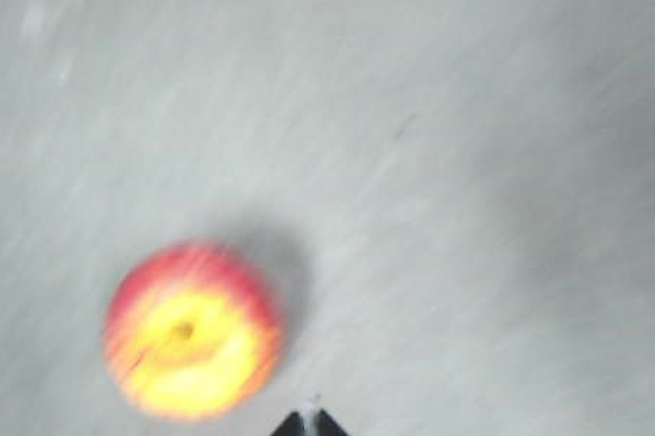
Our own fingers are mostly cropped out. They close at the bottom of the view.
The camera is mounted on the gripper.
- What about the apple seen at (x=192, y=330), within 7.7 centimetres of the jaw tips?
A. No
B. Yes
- A
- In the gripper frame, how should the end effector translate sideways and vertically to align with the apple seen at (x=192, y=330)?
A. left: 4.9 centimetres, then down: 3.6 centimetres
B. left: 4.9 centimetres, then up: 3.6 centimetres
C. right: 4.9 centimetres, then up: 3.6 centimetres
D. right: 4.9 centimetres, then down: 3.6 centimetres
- A
